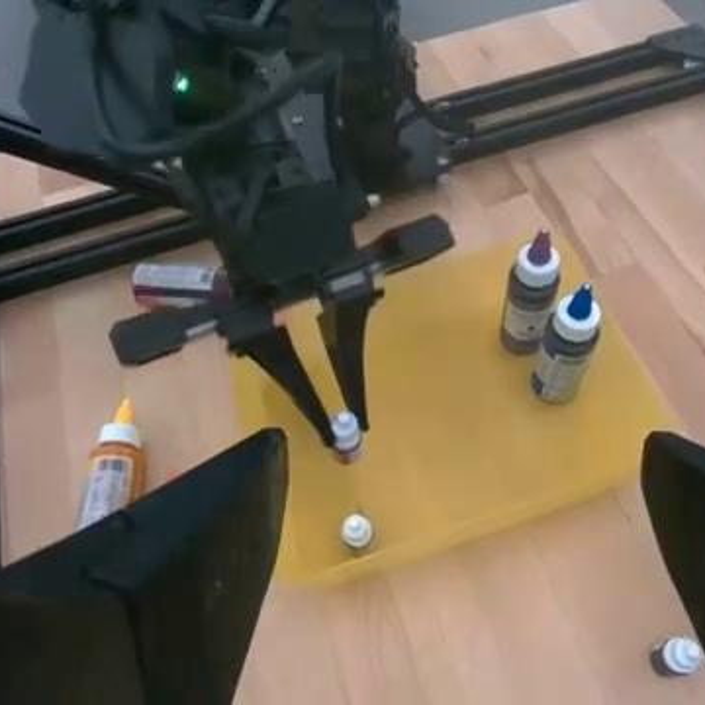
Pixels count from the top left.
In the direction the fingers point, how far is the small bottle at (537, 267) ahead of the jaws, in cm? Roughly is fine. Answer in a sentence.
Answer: In the pointing direction, the distance still to close between the jaws and the small bottle at (537, 267) is 31 centimetres.
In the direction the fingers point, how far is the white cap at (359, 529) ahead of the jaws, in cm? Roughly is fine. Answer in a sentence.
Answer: In the pointing direction, the distance still to close between the jaws and the white cap at (359, 529) is 24 centimetres.
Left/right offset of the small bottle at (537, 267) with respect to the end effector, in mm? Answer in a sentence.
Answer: The lateral shift required before the jaws line up with the small bottle at (537, 267) is 68 millimetres to the right.
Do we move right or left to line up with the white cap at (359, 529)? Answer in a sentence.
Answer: With the gripper as reference, the white cap at (359, 529) sits to the left.
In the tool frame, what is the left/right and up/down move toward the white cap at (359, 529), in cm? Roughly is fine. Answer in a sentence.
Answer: To center the white cap at (359, 529) on the tool axis, the gripper moves 5 centimetres to the left and 19 centimetres down.
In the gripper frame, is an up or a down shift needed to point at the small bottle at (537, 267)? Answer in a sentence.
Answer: For pointing at the small bottle at (537, 267), the required vertical shift in the gripper's frame is down.
